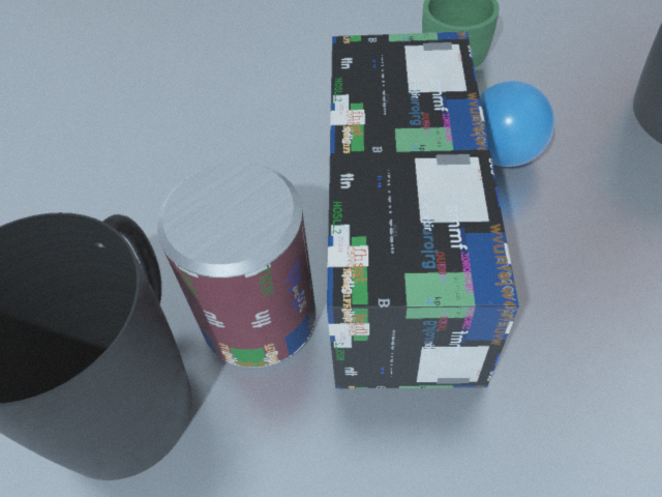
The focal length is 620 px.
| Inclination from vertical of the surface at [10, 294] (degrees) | 2 degrees |
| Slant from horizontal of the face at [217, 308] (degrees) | 90 degrees |
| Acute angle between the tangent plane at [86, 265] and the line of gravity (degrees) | 2 degrees |
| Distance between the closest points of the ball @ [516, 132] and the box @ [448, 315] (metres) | 0.006 m |
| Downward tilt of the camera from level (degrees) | 54 degrees |
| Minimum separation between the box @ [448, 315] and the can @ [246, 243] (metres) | 0.013 m |
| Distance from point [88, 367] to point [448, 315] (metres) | 0.161 m |
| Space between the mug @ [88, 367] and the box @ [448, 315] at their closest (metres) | 0.080 m |
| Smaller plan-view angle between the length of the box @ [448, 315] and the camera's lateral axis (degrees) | 89 degrees |
